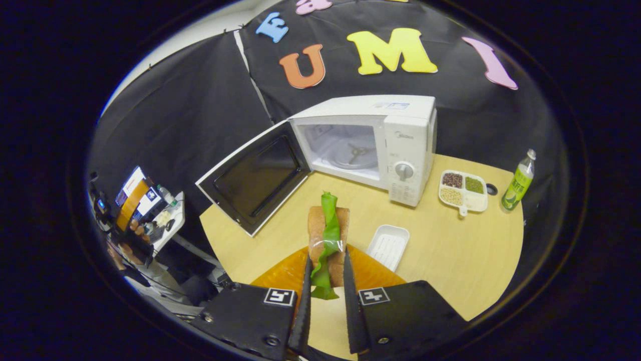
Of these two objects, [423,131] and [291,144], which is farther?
[291,144]

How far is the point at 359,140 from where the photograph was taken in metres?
0.66

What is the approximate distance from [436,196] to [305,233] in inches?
15.15

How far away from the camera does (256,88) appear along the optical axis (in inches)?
34.82

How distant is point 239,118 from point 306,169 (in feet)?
2.57

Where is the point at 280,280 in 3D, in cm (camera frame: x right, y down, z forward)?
(-2.6, 6.9, 8.3)

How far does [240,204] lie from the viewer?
0.40 m

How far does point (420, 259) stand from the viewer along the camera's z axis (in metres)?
0.26

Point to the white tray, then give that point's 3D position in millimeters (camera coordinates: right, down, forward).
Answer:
(388,245), at (143, 149, 300)

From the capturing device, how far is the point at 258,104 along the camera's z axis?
963mm

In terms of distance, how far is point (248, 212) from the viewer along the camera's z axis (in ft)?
1.39

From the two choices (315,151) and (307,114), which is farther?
(315,151)

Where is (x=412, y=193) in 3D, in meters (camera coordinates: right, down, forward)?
(0.212, 0.025, 0.334)

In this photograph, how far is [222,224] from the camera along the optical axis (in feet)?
1.70

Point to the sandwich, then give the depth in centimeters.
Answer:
(328, 235), 11.9 centimeters

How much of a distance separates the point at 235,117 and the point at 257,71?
0.40 metres

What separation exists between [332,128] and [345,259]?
2.148 ft

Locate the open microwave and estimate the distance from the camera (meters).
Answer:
[366, 143], 0.623 meters

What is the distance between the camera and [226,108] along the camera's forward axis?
854mm

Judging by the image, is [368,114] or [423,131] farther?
[368,114]
